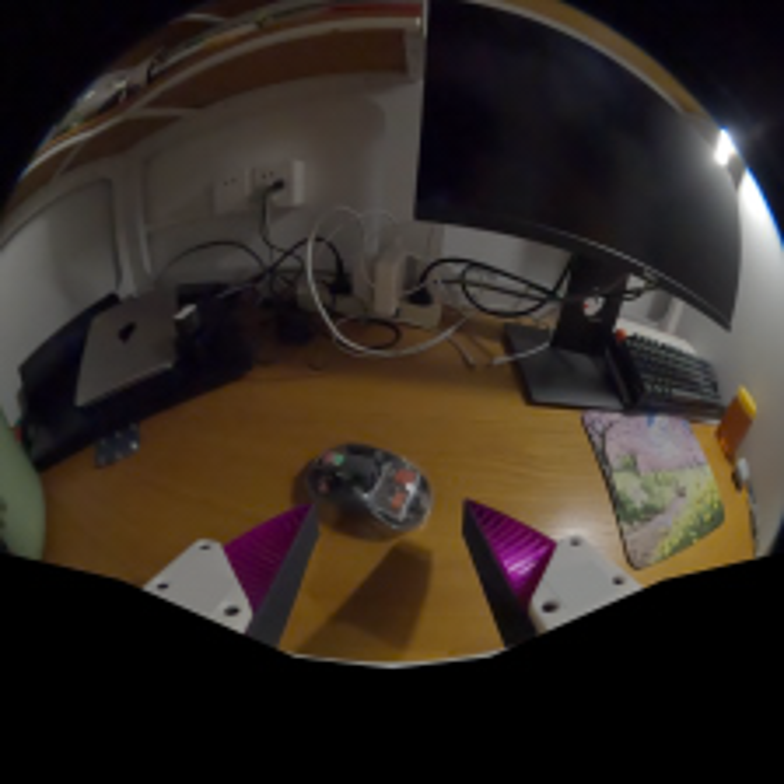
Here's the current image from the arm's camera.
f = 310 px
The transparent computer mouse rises 33 millimetres from the table.
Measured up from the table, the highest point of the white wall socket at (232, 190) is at 246 millimetres.
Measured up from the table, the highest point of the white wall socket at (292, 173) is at 246 millimetres.
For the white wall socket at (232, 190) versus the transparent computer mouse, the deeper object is the white wall socket.
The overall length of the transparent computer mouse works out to 94 millimetres.
